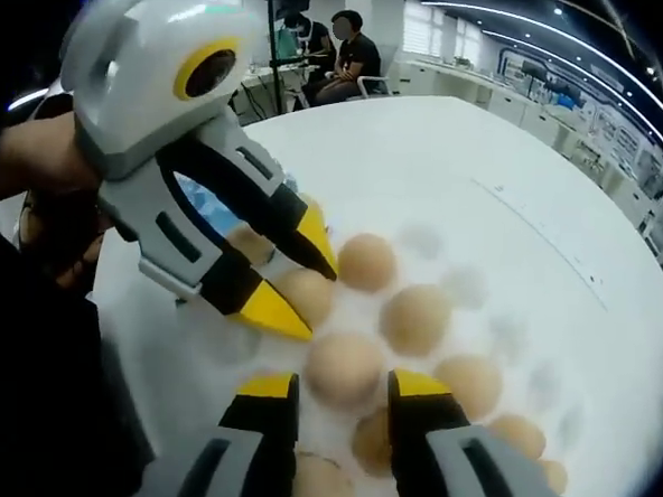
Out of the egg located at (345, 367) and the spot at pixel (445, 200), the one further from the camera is the spot at pixel (445, 200).
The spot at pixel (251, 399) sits 2.8 inches from the camera.
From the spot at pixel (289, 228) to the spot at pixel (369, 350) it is 3.1 inches.
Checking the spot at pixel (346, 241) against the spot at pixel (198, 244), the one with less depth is the spot at pixel (198, 244).
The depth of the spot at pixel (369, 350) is 4.4 inches.
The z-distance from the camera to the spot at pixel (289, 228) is 5.2 inches.
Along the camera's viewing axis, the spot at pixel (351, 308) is 5.8 inches out.
